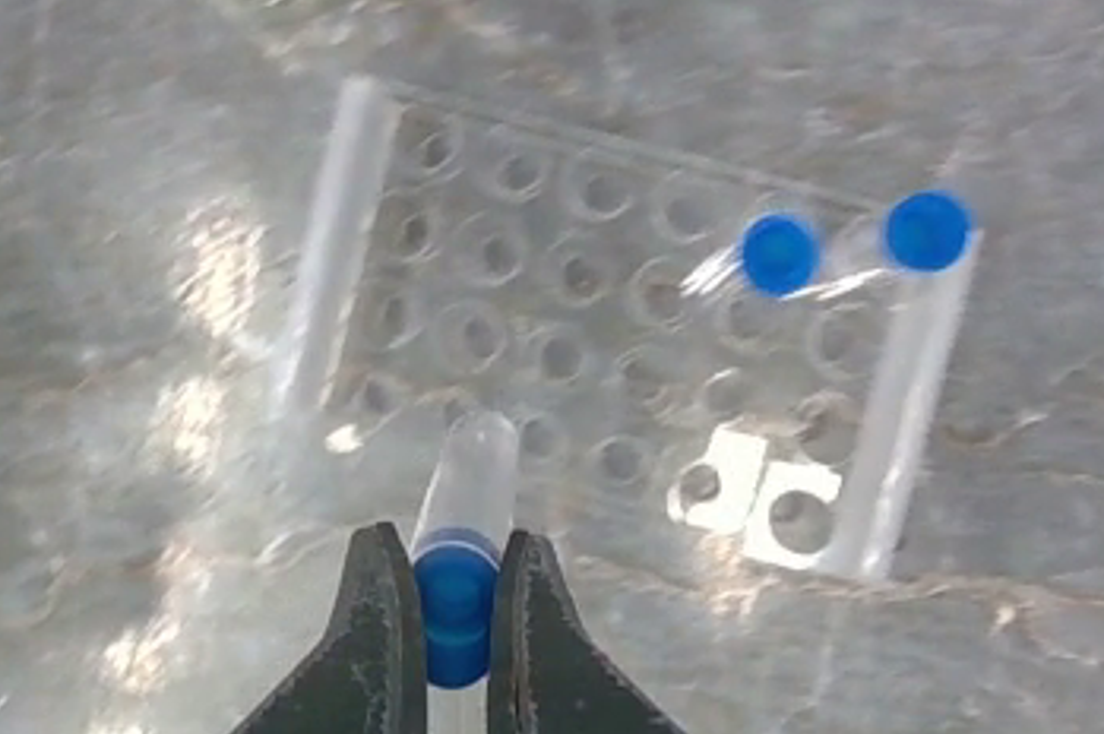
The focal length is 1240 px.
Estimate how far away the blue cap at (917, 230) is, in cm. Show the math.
True size ≈ 1.4 cm
Opposite edges: (884, 230), (972, 230)
Apparent size = 972 − 884 = 88 px
Distance from the camera = focal length × true size ÷ apparent size = 1240 × 1.4 ÷ 88 = 19.7 cm
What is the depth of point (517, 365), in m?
0.289
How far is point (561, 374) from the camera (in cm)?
28.8
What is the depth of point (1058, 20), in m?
0.273
